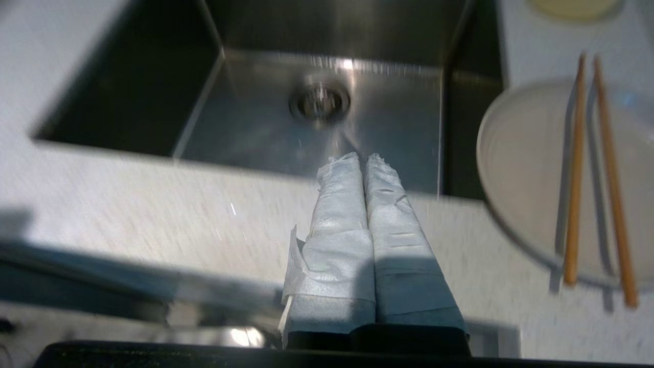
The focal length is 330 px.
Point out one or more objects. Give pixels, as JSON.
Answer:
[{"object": "plate", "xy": [531, 168]}]

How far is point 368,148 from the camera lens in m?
0.598

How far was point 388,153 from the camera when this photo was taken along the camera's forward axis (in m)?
0.588
